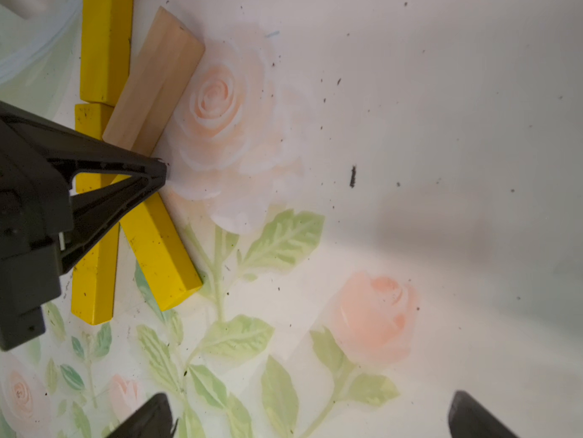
### Estimate the actual length of the shorter yellow block seen at <174, 281>. (in mm) Roughly is fine. Return JSON.
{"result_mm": 68}

### The shorter yellow block seen at <174, 281> — depth? (in mm) Roughly is fine. Return JSON.
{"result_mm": 185}

